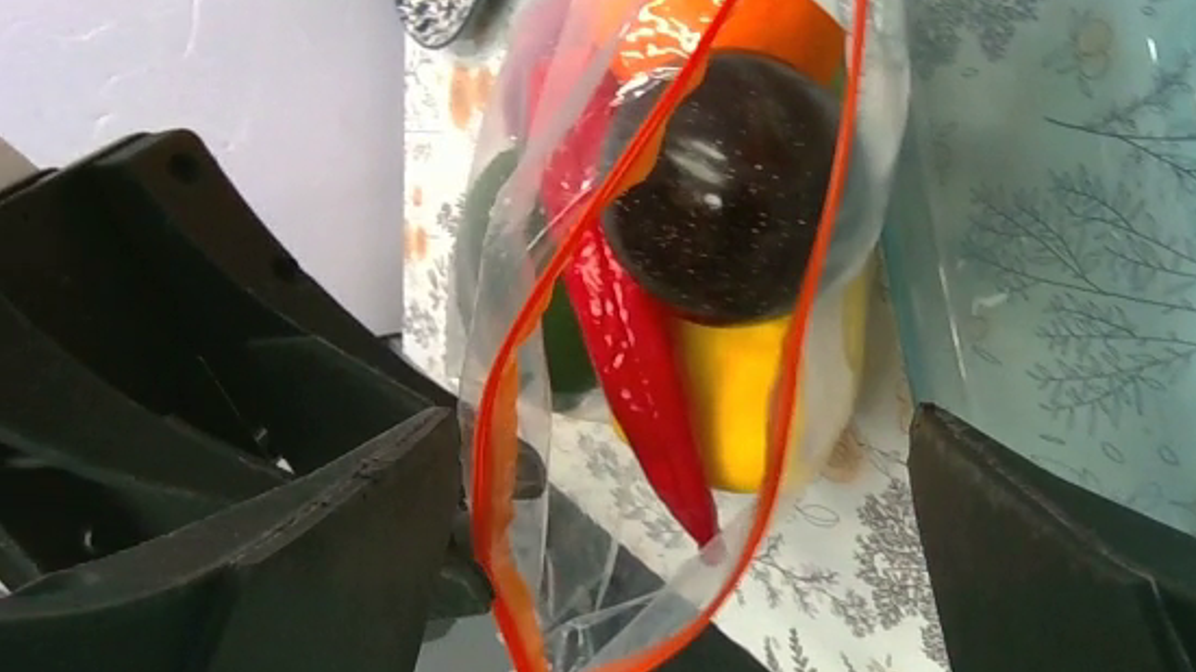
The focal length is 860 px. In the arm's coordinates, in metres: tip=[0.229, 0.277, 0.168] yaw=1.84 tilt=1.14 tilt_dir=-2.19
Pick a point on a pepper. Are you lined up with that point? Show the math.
Pepper: at (627, 327)
Going straight down, the gripper lands at: (1132, 359)
Gap right in the image ≈ -0.071 m
Gap up in the image ≈ 0.010 m
Image right, in the arm's axes = (cos(yaw), sin(yaw)) = (cos(1.84), sin(1.84)) = (-0.266, 0.964)
Image up, in the arm's axes = (-sin(yaw), cos(yaw)) = (-0.964, -0.266)
Move = gap right × image right + gap up × image up = -0.071 × (-0.266, 0.964) + 0.010 × (-0.964, -0.266) = (0.009, -0.071) m
Goal = tip + move = (0.229, 0.277) + (0.009, -0.071) = (0.238, 0.206) m
Length of the move = √(0.009² + (-0.071)²) = 0.072 m
Lined up (within 0.02 m)? 0.072 ≥ 0.02, so no
